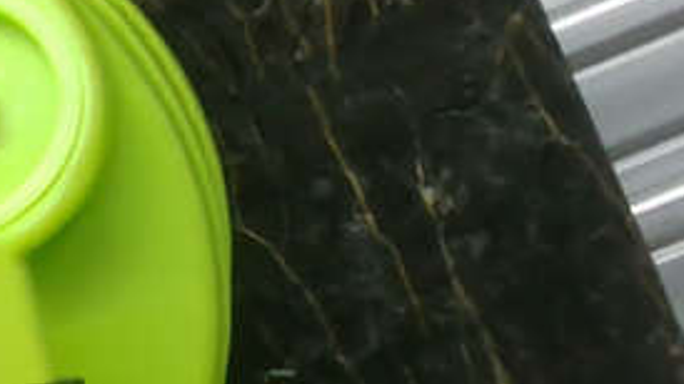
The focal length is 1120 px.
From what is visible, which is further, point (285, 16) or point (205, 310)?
point (285, 16)

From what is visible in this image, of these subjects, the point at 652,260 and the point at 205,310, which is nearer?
the point at 205,310

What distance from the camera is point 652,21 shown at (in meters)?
0.47

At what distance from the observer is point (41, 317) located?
0.894 feet

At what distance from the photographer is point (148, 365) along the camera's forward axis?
308 mm

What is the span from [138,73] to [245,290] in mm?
168

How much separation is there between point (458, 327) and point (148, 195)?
20.1 cm

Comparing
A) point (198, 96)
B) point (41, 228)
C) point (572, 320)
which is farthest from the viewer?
point (572, 320)

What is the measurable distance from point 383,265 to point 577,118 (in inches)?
3.81

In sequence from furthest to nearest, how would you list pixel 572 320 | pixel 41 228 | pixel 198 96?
pixel 572 320 → pixel 198 96 → pixel 41 228

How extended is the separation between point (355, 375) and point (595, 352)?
9.6 cm

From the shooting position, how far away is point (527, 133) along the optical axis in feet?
1.52

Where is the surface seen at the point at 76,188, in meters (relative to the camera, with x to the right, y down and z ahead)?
(-0.065, -0.001, 0.270)

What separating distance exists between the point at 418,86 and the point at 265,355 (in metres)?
0.12

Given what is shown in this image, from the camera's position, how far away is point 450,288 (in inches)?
18.34

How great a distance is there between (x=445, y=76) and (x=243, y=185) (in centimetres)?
9.1

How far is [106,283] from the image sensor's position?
300mm

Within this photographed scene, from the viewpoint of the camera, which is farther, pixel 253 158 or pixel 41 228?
pixel 253 158

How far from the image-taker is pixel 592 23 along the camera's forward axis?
0.46m

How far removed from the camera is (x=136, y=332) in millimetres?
305

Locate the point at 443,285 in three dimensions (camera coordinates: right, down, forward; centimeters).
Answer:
(4.0, 3.7, 46.5)

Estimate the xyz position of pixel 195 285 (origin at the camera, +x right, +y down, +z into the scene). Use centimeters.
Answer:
(-4.0, 2.6, 30.9)

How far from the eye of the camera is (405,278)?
463mm
